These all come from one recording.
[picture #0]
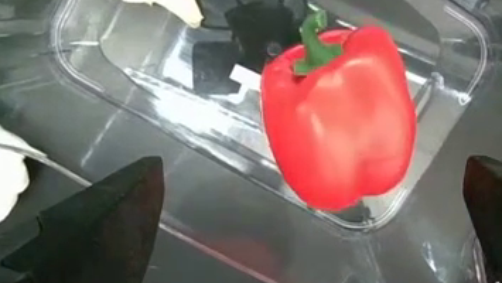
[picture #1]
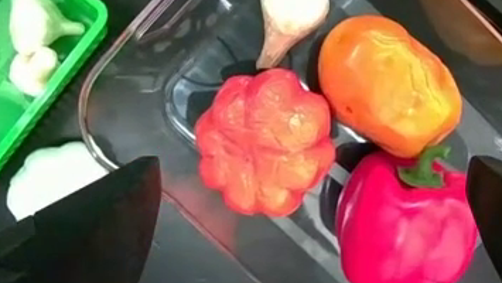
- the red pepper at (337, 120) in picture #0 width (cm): 6.9
